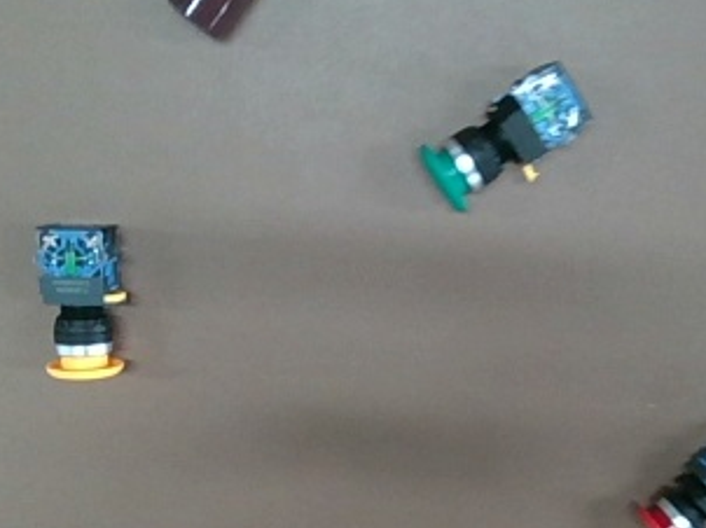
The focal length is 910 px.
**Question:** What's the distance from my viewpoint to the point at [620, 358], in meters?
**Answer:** 0.481 meters

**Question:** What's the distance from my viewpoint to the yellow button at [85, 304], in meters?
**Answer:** 0.459 meters

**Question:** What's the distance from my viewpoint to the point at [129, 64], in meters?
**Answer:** 0.468 meters

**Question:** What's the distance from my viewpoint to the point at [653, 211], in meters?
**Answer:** 0.468 meters

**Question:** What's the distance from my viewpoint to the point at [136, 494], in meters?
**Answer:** 0.507 meters

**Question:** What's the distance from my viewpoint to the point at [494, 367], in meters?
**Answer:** 0.485 meters

